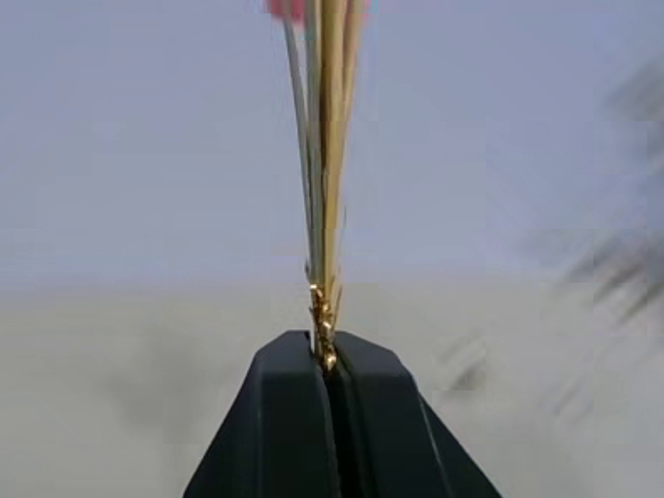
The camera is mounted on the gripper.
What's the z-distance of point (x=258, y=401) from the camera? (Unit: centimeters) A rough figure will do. 7 centimeters
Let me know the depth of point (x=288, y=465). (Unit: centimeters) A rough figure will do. 6 centimeters
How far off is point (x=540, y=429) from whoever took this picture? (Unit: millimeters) 514 millimeters
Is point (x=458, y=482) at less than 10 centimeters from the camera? Yes
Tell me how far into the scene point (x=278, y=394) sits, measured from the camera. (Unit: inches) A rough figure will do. 3 inches
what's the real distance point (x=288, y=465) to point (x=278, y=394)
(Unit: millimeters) 10 millimeters
